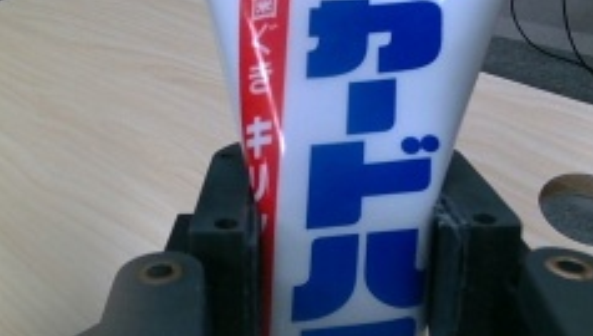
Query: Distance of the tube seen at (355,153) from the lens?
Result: 7.9 centimetres
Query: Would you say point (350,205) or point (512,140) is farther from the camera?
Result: point (512,140)
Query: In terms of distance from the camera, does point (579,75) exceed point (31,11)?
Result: yep
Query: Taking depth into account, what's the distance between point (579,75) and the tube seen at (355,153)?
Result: 142.9 centimetres
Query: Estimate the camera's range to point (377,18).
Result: 7.4 centimetres
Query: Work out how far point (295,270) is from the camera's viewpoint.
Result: 8.4 centimetres
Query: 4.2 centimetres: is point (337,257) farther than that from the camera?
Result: yep
